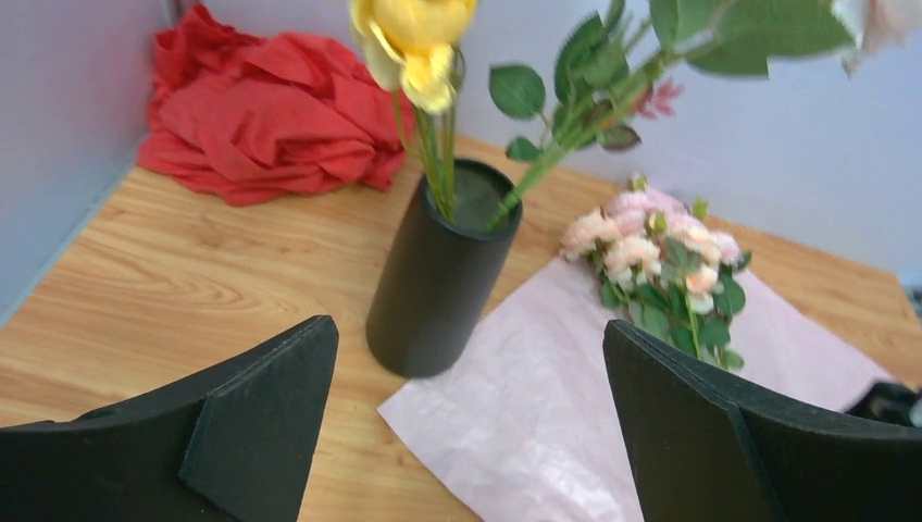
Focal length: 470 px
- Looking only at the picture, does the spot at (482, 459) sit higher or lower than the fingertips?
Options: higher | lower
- lower
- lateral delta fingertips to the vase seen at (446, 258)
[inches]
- 0.6 inches left
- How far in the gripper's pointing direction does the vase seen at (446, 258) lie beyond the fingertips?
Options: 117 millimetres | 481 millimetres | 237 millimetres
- 117 millimetres
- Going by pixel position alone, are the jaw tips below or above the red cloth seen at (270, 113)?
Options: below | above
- below
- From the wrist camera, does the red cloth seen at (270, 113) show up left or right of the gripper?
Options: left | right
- left
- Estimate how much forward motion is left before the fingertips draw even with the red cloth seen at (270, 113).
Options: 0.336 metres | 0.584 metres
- 0.336 metres
